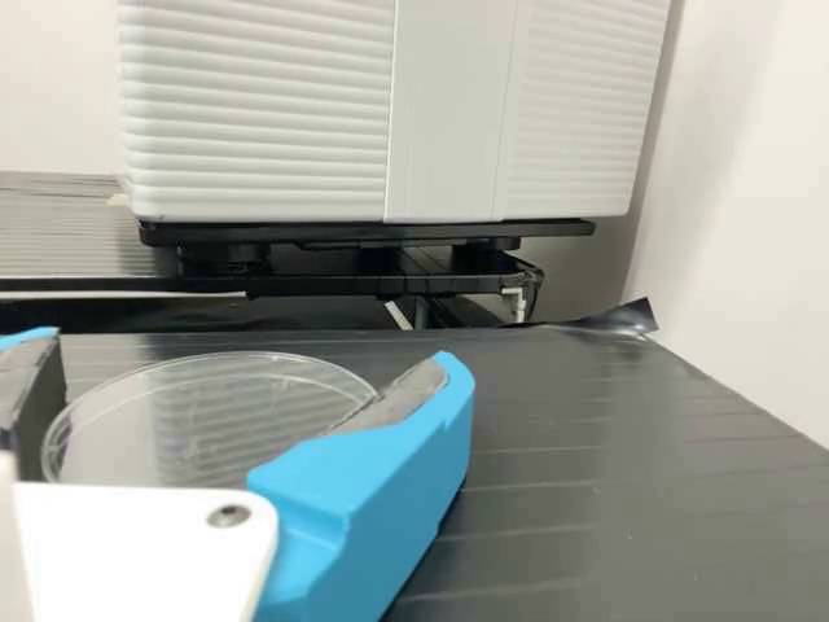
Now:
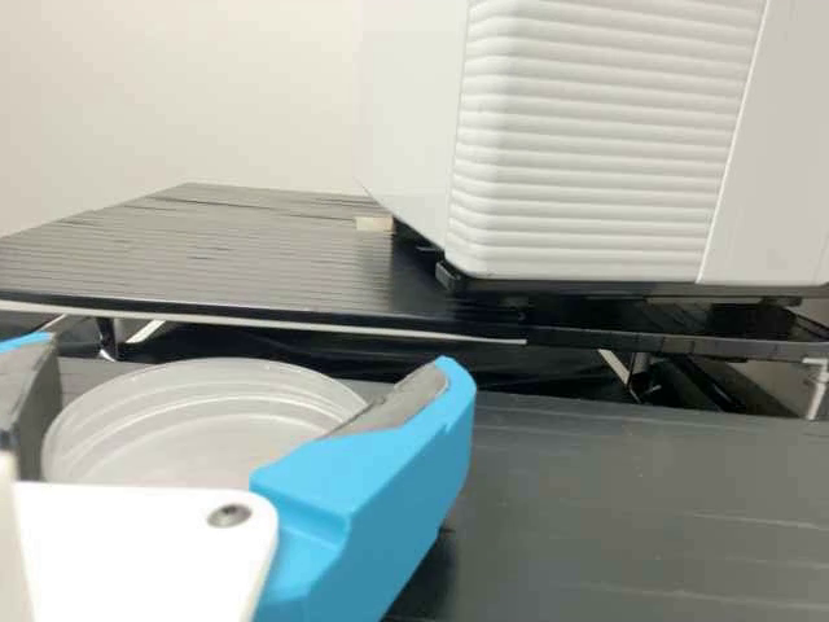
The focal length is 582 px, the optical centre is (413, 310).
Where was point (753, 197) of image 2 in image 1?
[421, 137]
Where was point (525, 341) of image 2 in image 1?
[245, 293]
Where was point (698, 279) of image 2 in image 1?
[385, 217]
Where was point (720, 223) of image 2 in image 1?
[395, 162]
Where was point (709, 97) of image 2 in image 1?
[361, 38]
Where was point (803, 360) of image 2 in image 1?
[502, 291]
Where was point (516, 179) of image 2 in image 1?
[170, 115]
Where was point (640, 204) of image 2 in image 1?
[312, 143]
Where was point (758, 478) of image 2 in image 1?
[376, 378]
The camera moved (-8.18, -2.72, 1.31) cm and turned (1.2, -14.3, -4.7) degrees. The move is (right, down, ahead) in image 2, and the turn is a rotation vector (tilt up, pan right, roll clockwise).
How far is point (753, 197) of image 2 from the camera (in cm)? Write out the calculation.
In image 1: (421, 137)
Lens distortion: small
Corrected for the turn = (421, 137) rotated by (-1.2, 14.3, 4.7) degrees = (584, 151)
Parallax in x = 584 − 753 = -169 px
Pixels from centre = 584 − 413 = 171 px
Depth = (focal length × move right − pixels from centre × move ahead) / parallax = (582 × (-8.18) − 171 × 1.31) / (-169) = (-4760.76 − 224.01) / (-169) = -4984.77 / (-169) = 29.5 cm
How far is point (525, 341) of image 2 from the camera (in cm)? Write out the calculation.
In image 1: (245, 293)
Lens distortion: small
Corrected for the turn = (245, 293) rotated by (-1.2, 14.3, 4.7) degrees = (396, 298)
Parallax in x = 396 − 525 = -129 px
Pixels from centre = 396 − 413 = -17 px
Depth = (focal length × move right − pixels from centre × move ahead) / parallax = (582 × (-8.18) − (-17) × 1.31) / (-129) = (-4760.76 − (-22.27)) / (-129) = -4738.49 / (-129) = 36.7 cm
